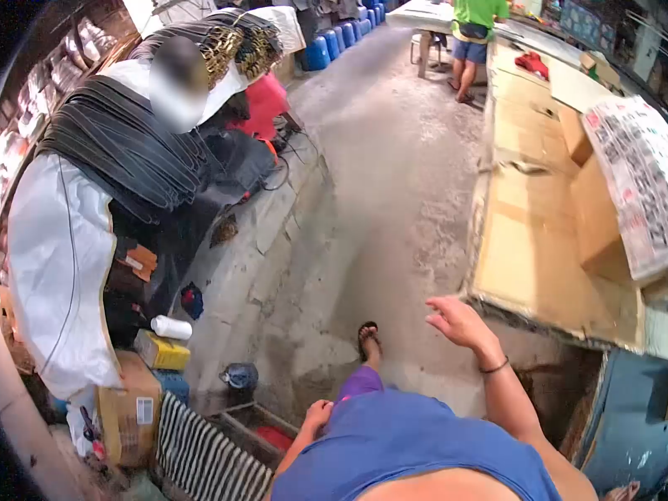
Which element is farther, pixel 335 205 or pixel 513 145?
pixel 335 205

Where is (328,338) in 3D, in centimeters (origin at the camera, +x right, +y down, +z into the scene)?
(-3.6, 48.4, 136.1)

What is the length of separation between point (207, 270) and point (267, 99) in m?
0.919

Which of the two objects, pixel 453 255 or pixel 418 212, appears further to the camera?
pixel 418 212

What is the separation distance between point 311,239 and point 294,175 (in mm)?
404

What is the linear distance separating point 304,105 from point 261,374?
2.316 m

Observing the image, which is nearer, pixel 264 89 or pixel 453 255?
pixel 264 89

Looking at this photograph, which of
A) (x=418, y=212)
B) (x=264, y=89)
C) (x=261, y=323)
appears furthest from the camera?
(x=418, y=212)

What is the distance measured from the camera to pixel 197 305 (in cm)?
104.7

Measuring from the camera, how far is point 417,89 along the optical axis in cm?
202.2

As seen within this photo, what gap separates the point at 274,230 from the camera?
4.526 ft

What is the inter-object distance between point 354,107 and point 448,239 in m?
1.532

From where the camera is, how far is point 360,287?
1.528 meters

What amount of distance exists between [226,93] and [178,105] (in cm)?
30.3

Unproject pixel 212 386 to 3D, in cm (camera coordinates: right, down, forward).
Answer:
(-63.1, 67.4, 105.8)

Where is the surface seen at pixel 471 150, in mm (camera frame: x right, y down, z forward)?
(1048, -785, 1669)

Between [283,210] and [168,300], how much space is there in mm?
785

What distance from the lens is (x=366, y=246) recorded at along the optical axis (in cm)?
157.9

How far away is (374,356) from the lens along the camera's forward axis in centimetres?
113.6

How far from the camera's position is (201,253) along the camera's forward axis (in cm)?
104.0

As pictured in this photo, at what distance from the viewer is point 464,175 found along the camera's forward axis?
1.624m

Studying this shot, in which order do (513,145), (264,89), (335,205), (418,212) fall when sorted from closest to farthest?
(513,145) → (264,89) → (418,212) → (335,205)

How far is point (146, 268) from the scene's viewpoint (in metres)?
0.793
